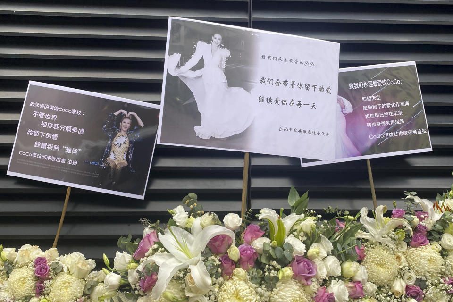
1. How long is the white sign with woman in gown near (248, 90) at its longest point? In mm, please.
429 mm.
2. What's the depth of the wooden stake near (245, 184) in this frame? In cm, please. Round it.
117 cm.
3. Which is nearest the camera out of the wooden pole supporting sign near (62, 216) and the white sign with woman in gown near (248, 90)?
The white sign with woman in gown.
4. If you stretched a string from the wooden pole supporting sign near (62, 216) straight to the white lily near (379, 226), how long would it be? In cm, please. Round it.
88 cm.
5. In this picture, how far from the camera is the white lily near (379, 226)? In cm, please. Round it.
111 cm.
